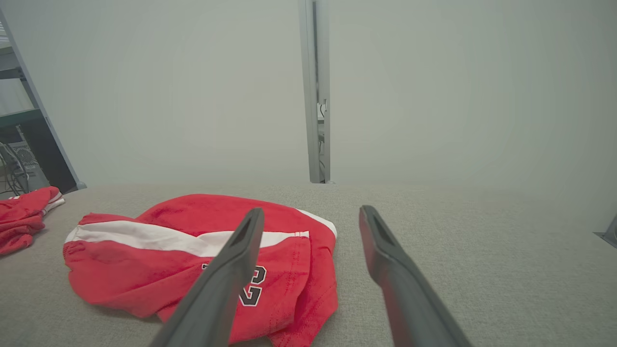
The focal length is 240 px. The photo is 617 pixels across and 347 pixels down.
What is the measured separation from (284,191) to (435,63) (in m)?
0.518

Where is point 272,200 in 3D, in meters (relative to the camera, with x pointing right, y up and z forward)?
(-0.062, -0.013, 0.412)

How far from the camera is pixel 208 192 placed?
46.3 centimetres

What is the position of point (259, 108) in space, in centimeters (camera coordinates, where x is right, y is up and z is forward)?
(-14.7, 25.6, 71.5)

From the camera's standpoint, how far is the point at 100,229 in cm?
26.6

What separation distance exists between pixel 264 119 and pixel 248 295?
617 millimetres

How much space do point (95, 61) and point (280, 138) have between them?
629 millimetres

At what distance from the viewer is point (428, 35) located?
1.879 feet

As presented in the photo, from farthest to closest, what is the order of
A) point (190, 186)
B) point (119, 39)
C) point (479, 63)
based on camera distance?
point (119, 39)
point (479, 63)
point (190, 186)

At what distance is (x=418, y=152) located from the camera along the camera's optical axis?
0.705 metres

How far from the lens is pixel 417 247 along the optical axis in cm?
28.4

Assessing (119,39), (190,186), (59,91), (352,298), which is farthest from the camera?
(59,91)

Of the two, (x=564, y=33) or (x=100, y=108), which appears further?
(x=100, y=108)

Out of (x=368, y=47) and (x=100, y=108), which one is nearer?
(x=368, y=47)

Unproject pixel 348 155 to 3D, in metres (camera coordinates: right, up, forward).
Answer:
(0.127, 0.120, 0.749)

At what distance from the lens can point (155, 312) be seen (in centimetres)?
20.7

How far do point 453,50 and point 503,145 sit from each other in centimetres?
30.0

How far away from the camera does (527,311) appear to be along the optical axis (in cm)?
20.5

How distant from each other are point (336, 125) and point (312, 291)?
0.589 metres

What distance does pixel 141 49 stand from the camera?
26.88 inches

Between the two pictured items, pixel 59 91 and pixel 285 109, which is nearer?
pixel 285 109

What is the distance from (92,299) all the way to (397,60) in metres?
0.737

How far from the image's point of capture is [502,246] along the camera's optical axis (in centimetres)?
28.3
